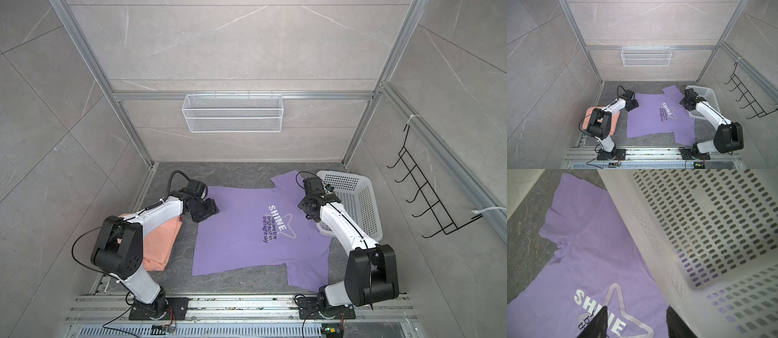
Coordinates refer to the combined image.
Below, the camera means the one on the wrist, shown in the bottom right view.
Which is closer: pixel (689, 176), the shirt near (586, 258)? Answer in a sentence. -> I'd say pixel (689, 176).
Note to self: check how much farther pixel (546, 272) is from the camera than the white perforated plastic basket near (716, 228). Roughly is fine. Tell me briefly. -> About 70 mm further away.
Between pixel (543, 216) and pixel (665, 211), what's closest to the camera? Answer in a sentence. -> It's pixel (665, 211).
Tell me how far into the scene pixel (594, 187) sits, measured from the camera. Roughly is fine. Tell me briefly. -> Roughly 236 mm from the viewpoint.
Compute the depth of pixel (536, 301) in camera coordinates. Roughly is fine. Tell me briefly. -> About 257 mm from the camera.
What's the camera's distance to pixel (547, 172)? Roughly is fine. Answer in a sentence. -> The depth is 263 mm.
